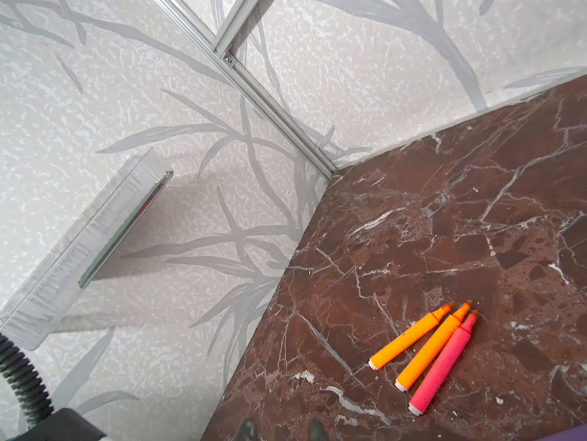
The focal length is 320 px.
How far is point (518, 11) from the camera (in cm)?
43.6
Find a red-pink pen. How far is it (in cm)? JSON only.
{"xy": [461, 335], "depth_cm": 34.2}
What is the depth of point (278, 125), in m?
0.821
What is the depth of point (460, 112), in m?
0.582
